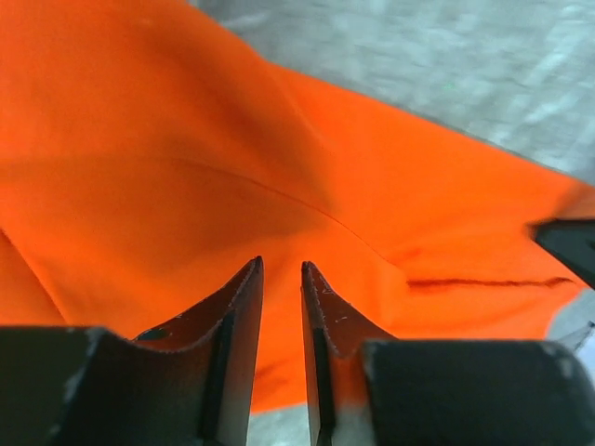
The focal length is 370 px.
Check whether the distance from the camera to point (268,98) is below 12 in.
yes
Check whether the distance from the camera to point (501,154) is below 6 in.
no
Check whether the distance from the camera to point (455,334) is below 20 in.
yes
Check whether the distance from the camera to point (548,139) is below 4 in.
no
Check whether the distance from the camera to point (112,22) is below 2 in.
no
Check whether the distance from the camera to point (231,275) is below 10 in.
yes
